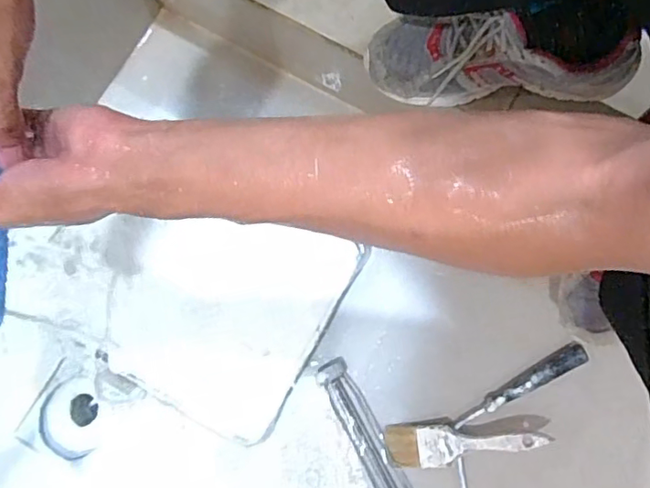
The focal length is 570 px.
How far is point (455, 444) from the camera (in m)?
0.70
